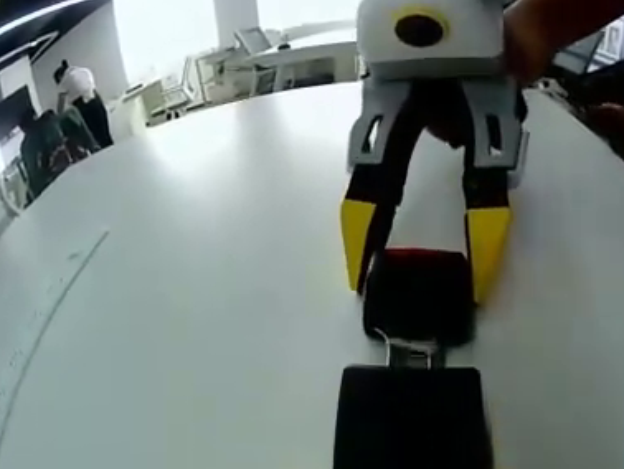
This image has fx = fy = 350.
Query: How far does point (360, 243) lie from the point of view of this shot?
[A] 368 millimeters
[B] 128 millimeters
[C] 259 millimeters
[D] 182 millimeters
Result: [D]
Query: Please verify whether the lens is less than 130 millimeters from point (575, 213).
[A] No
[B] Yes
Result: [A]
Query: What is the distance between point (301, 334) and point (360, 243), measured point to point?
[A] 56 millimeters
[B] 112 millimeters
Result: [A]
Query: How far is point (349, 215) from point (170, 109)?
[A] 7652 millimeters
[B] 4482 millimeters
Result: [B]
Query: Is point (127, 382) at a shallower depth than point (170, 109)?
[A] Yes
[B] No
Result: [A]
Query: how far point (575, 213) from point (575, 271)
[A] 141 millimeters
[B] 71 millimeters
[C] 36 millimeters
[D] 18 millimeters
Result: [B]
